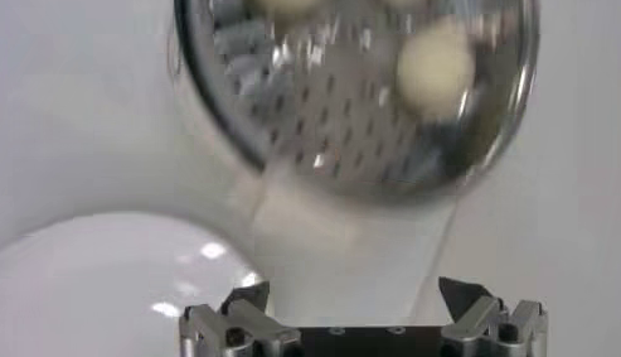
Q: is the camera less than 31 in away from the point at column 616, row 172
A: yes
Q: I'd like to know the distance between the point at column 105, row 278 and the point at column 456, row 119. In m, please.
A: ~0.368 m
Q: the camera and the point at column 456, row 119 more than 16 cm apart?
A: yes
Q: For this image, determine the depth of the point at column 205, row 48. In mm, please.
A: ~299 mm
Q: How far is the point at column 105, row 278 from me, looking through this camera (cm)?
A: ~41.1 cm
